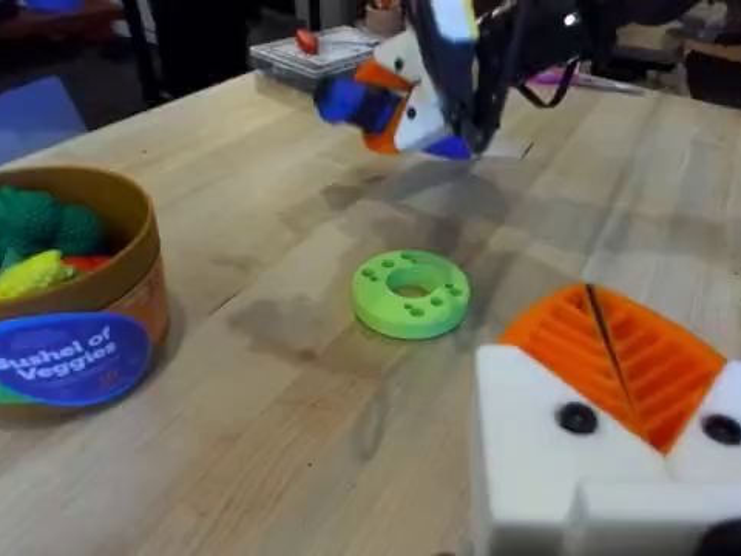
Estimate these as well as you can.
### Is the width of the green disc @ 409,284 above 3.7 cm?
yes

